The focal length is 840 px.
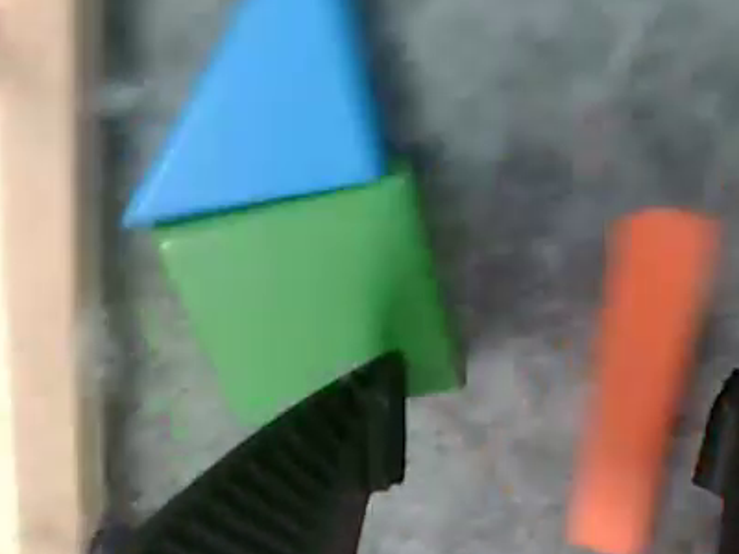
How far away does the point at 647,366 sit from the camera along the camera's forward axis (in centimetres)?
11.4

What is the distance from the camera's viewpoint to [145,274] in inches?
4.82

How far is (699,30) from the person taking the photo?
94 mm

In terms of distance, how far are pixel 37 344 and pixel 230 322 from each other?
0.086 ft

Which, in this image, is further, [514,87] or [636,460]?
[636,460]

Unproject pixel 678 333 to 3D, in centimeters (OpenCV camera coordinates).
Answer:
(4.1, 0.8, 11.0)

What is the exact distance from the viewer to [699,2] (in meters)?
0.093

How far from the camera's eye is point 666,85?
0.098 m

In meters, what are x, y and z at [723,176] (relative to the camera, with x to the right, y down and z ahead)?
(0.045, -0.013, 0.103)

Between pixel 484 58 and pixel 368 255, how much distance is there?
2.9cm

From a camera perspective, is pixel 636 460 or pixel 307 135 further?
pixel 636 460

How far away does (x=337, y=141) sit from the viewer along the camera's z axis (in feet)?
0.328

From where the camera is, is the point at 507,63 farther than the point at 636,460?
No

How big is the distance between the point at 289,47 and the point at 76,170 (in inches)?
1.26

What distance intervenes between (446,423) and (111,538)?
59mm

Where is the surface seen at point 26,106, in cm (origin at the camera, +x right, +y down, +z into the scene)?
(-4.0, -2.0, 10.2)

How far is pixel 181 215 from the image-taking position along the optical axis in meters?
0.110

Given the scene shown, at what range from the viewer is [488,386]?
0.124 m

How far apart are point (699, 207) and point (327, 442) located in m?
0.056

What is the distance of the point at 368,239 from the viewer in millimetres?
107
